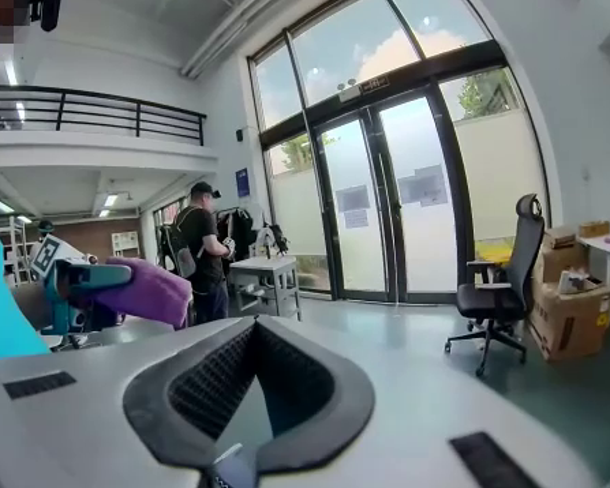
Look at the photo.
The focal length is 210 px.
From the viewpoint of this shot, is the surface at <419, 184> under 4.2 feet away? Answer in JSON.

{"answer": false}

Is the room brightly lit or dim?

The room is brightly lit, with plenty of daylight coming in.

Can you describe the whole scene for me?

This is a bright indoor workspace with tall windows and glass double doors. A person in dark clothes and a cap stands near a small table, while an office chair and cardboard boxes are on the right. In the foreground are a pale surface with dark gripper parts and a purple item held at the left.

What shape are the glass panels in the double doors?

They are tall rectangles, though the wide lens makes them look tilted.

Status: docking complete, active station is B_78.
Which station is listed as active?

Station B_78

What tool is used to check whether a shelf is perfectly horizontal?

A spirit level

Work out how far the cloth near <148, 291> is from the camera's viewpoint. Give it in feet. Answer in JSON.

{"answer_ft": 0.8}

